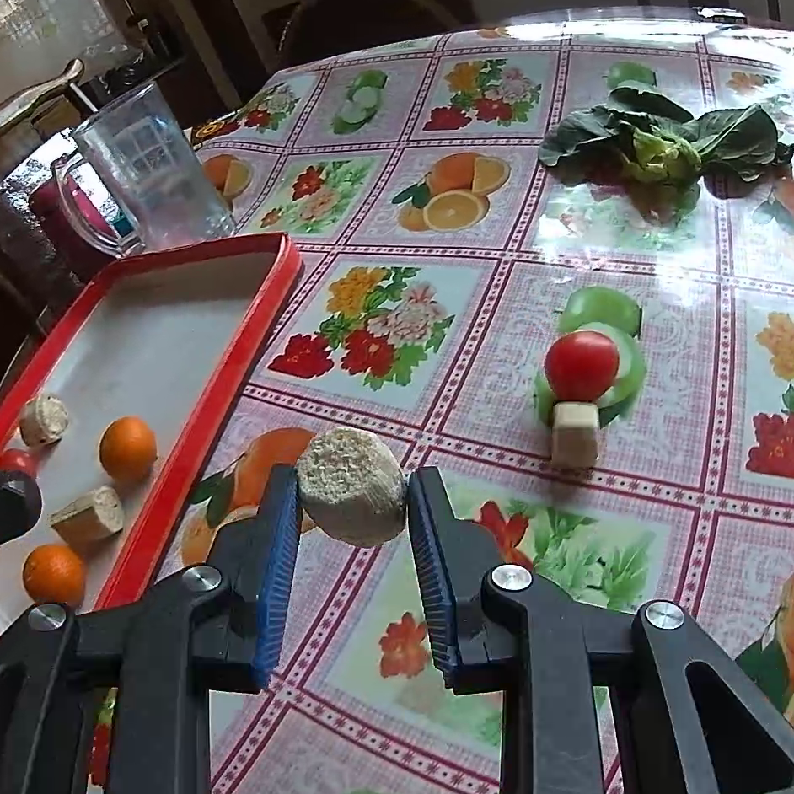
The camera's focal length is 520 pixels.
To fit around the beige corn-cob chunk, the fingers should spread 25 mm.
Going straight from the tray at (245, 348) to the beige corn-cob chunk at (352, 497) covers 182 mm.
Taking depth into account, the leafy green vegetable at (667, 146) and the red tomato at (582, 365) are 173 mm apart.
